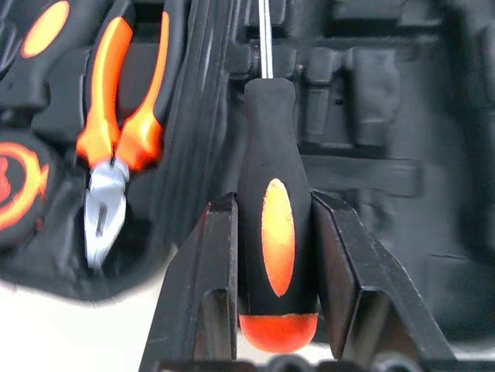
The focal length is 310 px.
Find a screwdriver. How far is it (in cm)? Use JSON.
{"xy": [277, 282], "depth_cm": 7.4}
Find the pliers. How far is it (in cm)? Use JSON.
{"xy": [114, 154], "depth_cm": 13.1}
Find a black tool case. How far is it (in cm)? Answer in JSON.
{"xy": [392, 77], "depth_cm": 13.6}
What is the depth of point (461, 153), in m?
0.125
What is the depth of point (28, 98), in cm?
14.5
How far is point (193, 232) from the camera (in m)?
0.069
